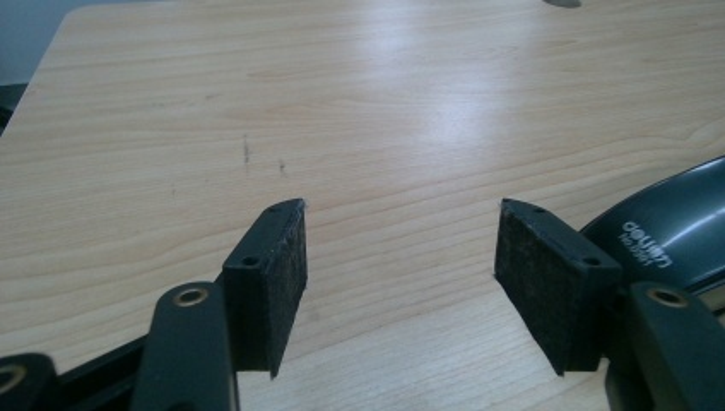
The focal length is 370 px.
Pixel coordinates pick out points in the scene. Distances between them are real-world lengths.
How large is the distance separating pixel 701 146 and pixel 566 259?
0.933 feet

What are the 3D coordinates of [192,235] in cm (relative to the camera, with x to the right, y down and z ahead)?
(-8.9, 1.6, 19.4)

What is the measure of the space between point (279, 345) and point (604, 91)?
0.345 metres

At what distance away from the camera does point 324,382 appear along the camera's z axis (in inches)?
5.84

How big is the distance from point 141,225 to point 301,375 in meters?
0.120

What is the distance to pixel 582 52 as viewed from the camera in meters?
0.360

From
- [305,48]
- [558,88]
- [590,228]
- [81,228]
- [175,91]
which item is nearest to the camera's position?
[590,228]

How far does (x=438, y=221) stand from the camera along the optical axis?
0.207 m

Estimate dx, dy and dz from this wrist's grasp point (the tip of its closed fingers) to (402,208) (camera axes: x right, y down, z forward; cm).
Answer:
(1.3, -0.6, 10.0)

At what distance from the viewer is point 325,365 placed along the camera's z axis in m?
0.153

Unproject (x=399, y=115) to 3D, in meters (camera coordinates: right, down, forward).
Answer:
(0.027, -0.066, 0.274)

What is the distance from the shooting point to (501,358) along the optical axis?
15.7 centimetres

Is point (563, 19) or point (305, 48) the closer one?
point (305, 48)

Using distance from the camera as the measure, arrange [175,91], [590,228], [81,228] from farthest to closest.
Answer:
[175,91]
[81,228]
[590,228]

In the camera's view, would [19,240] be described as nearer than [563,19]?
Yes

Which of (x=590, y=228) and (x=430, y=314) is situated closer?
(x=590, y=228)

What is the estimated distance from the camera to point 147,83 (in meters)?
0.289

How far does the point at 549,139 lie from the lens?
263 mm

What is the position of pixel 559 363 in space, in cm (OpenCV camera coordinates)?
(4.0, 3.2, 7.5)

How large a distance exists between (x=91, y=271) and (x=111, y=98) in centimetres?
15.7

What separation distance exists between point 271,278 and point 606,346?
0.214 feet

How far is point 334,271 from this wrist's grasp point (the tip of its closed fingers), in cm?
7.8

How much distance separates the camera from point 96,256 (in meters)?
0.183

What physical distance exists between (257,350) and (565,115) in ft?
0.957

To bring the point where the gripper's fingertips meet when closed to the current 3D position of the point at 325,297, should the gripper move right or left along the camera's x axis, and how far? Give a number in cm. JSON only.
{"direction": "left", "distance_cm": 2.7}

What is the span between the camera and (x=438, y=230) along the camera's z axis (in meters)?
0.203

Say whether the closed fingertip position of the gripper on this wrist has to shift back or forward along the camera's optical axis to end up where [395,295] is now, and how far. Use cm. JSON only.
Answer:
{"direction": "forward", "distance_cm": 6.2}
